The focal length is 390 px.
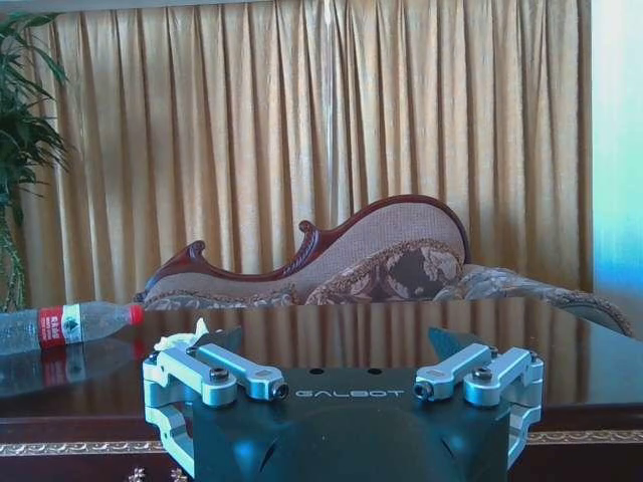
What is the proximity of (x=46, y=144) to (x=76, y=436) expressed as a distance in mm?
2292

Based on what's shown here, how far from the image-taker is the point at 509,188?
2.485 m

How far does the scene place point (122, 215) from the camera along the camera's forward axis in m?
2.536

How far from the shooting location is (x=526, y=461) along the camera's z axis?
36.8 centimetres

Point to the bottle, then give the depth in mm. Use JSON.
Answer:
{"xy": [65, 324], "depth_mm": 592}

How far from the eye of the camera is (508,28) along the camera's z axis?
243.2cm

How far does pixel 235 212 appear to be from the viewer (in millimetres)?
2513

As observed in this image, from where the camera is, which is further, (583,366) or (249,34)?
(249,34)

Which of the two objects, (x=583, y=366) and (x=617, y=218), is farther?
(x=617, y=218)

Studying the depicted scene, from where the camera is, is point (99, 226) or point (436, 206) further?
point (99, 226)

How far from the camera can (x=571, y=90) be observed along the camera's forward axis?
7.932 ft

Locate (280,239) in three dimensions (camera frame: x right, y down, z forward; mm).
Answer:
(-232, -25, 2514)

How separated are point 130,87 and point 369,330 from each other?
2.507 metres

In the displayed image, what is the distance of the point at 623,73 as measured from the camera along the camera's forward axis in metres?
1.819

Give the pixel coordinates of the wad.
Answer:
(195,335)

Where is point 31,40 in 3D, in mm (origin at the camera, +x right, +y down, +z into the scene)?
(-1772, -1259, 2421)

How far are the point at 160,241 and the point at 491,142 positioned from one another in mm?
2211

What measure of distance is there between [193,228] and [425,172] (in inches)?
60.11

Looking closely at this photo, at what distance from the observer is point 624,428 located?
36.5 cm
